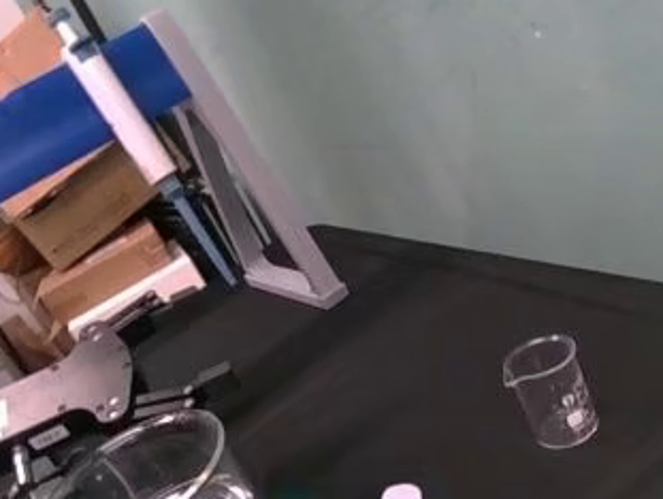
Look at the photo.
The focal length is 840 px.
Q: Tell me how far into the scene the spot at (154, 446) sits, measured from the camera.
A: 401mm
Q: how much further is the spot at (96, 267) than the spot at (551, 13) from the cam
A: 989mm
Q: Please tell me the depth of the spot at (585, 410) as seen from the camera.
A: 430mm
Q: Camera-to-spot at (519, 171) range?
A: 1078mm
Q: The spot at (126, 22) — depth?
A: 1942mm
